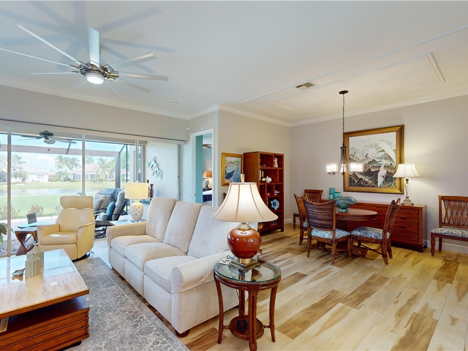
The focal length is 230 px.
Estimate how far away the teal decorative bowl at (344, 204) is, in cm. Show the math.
Opposite edges: (334, 200), (356, 200)
Real span ~ 37.1 cm
Span in the image = 356 - 334 = 22 px
Depth = focal length * real span / span in the image = 230 * 37.1 / 22 = 387.9 cm
